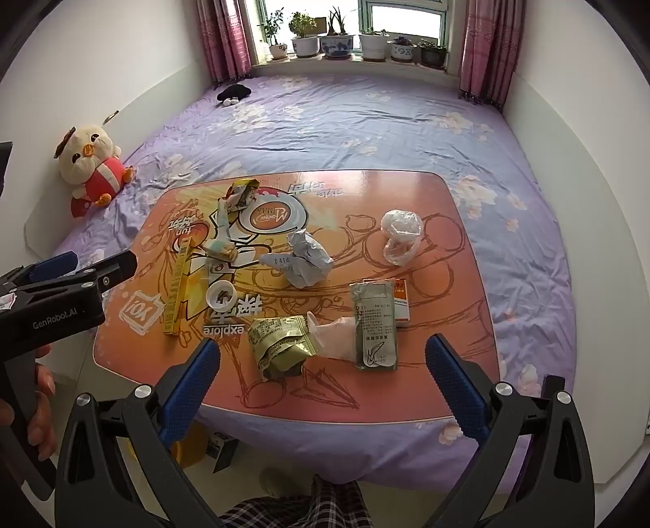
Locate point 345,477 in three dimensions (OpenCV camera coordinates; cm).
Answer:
(4.0, 40.1, 35.3)

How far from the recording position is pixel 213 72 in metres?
1.317

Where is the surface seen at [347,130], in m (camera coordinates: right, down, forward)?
(0.097, -0.590, 0.954)

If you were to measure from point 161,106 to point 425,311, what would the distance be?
71.85 inches

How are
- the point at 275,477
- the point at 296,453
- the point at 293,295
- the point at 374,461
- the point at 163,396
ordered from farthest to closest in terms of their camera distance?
1. the point at 275,477
2. the point at 296,453
3. the point at 374,461
4. the point at 293,295
5. the point at 163,396

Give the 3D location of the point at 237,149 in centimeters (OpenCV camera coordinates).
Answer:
(-37.5, -50.9, 93.8)

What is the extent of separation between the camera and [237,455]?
73.9 centimetres

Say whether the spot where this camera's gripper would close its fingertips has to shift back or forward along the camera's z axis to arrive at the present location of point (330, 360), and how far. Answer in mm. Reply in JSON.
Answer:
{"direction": "forward", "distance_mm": 112}

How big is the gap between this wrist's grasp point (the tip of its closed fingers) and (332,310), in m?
0.144

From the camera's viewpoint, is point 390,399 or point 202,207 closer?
point 390,399

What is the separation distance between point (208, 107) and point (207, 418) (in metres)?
1.725

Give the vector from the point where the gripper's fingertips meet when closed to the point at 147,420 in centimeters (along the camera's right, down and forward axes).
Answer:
(-5.5, 1.0, -7.9)

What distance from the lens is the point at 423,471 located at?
321 millimetres

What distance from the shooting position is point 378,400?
0.706 ft

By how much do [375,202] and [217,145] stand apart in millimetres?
965

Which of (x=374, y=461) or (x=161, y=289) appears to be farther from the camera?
(x=374, y=461)

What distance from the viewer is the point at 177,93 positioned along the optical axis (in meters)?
1.180

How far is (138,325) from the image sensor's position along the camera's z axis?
0.275m

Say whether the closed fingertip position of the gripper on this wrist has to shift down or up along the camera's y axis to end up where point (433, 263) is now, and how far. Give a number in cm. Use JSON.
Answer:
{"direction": "up", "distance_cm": 4.2}

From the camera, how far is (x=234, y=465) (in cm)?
71.5

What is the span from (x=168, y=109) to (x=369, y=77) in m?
1.355

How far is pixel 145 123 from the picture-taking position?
105.6cm

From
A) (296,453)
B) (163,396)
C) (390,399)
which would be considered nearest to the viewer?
(163,396)

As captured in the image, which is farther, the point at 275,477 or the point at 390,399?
the point at 275,477

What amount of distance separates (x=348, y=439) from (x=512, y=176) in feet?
3.369

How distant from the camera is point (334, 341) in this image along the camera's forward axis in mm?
235

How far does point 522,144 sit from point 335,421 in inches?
53.62
